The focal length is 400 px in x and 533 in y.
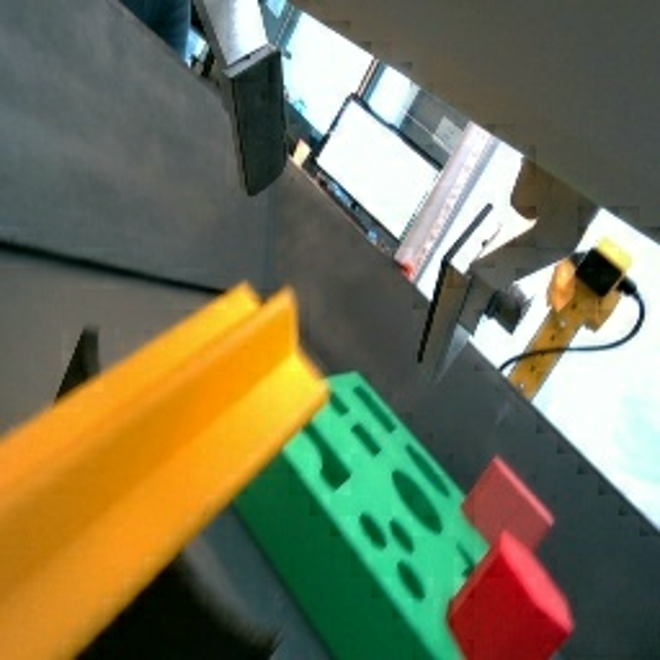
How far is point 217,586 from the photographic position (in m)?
0.22

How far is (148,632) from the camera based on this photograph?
0.469 feet

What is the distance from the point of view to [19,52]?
12.26 inches

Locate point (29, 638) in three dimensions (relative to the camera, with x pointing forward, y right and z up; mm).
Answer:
(96, -70, -55)

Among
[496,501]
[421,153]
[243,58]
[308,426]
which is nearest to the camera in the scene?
[243,58]

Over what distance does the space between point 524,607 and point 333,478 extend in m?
0.14

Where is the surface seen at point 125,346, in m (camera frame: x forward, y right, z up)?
(0.312, -0.154, -0.010)

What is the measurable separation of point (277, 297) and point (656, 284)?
2.797 feet

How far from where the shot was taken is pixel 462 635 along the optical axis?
235 mm

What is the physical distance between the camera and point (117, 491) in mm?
114

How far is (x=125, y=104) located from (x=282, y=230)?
0.913ft

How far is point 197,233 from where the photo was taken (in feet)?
1.55

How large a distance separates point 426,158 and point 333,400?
91.69 inches

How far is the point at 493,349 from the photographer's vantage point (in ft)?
4.23

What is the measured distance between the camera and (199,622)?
13.4 centimetres

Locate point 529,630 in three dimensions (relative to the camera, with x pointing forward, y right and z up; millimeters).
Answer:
(214, 112, -121)

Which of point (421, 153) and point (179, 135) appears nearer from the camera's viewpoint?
point (179, 135)

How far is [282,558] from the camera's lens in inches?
10.05

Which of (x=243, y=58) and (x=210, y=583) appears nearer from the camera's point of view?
(x=243, y=58)

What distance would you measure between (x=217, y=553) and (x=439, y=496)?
0.734 feet

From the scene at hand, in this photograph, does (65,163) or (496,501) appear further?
(496,501)

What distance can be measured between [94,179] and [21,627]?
33.1 cm

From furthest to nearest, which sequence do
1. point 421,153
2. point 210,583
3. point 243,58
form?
point 421,153 → point 210,583 → point 243,58
